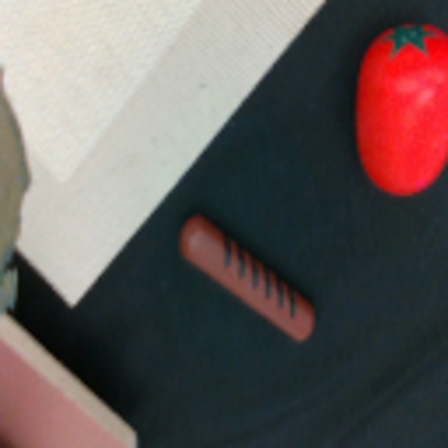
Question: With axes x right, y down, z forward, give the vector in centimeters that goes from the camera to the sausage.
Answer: (1.8, 2.6, 29.0)

